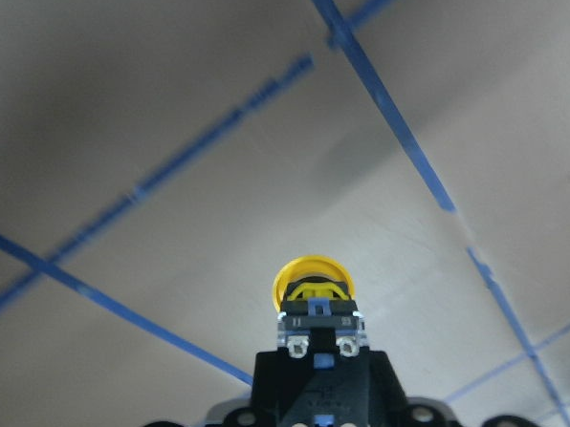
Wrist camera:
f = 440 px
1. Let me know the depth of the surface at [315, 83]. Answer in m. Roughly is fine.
0.28 m
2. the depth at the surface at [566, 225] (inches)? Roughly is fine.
16 in
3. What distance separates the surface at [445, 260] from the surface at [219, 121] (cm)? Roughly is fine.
24 cm
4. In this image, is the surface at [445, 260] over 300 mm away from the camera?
yes
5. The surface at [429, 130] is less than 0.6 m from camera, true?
yes
